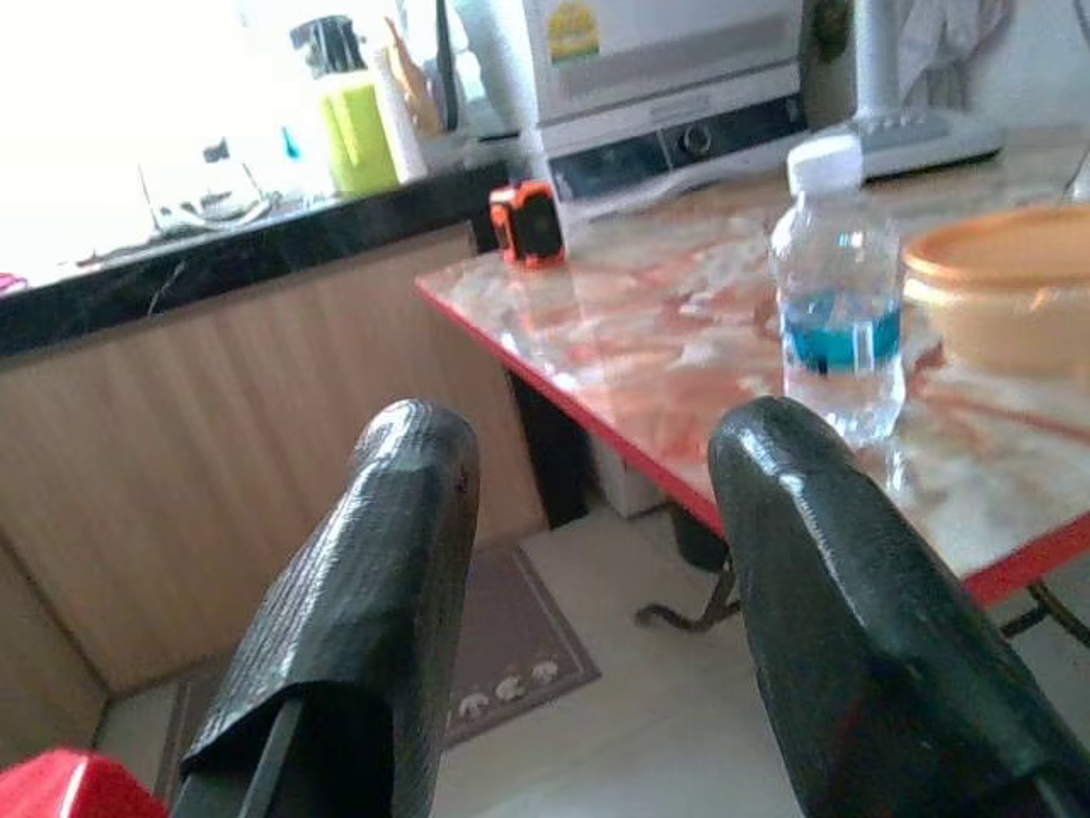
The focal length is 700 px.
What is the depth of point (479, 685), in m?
1.166
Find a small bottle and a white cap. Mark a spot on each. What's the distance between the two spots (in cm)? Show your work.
Small bottle: pixel (838, 273), depth: about 29.1 cm
White cap: pixel (826, 162), depth: about 28.1 cm
Gap in the image plane: about 4.4 cm
Depth gap = 29.1 - 28.1 = 1.0 cm
Straight-line distance = sqrt(gap in the image plane^2 + depth gap^2) = sqrt(4.4^2 + 1.0^2) = 4.5 cm
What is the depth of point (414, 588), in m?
0.065
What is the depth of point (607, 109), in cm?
121.4
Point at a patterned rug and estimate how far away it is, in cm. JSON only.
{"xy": [523, 656], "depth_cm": 120.3}
